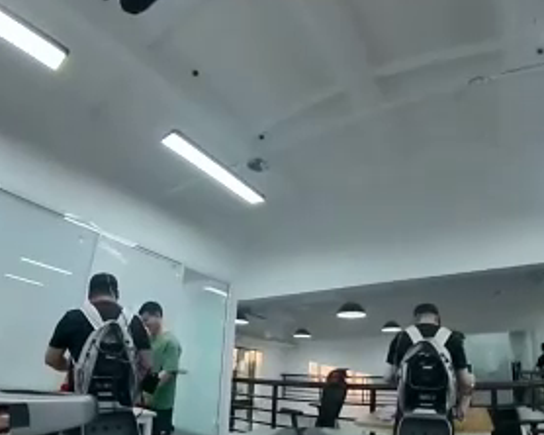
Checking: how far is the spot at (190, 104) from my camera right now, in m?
Approximately 3.156 m.

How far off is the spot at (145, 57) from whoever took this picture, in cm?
265.3 cm from the camera.

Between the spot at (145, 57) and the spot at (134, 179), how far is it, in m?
About 1.525 m apart.

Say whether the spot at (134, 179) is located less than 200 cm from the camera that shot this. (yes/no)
no

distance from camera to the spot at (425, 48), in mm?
The depth is 2378 mm.

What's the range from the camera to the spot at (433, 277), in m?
Roughly 2.891 m from the viewpoint.

